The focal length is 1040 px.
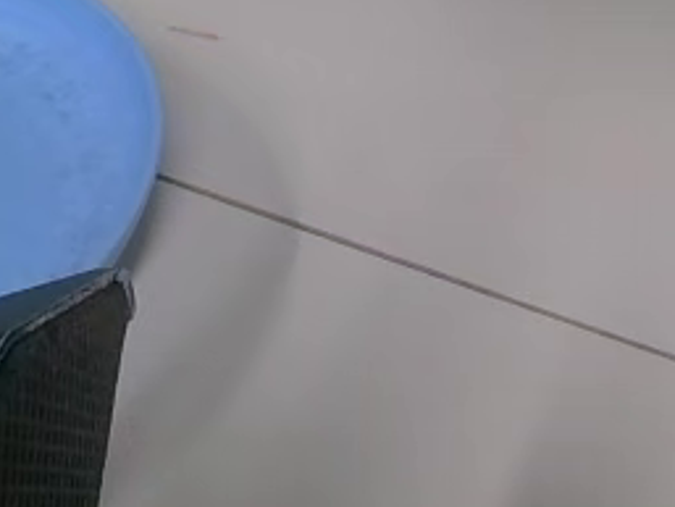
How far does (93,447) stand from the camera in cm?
9.2

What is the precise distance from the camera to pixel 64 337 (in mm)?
84

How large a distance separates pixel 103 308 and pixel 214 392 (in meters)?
0.12

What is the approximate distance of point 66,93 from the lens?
26.1cm

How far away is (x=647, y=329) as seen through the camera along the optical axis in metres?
0.24

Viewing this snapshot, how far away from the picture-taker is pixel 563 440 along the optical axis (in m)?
0.21

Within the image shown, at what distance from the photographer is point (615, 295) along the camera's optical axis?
251 millimetres

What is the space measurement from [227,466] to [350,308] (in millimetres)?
53

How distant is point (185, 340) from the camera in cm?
22.2

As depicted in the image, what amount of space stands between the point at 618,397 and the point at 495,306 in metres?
0.04

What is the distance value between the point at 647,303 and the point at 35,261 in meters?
0.14

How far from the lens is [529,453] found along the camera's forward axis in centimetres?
21.0

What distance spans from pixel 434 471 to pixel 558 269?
0.07m

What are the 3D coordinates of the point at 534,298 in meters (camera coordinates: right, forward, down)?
(0.047, 0.247, 0.011)

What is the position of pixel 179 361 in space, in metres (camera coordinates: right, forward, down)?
(-0.033, 0.217, 0.023)

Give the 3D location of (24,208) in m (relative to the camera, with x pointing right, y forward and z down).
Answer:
(-0.072, 0.238, -0.010)

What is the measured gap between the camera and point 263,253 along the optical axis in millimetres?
247
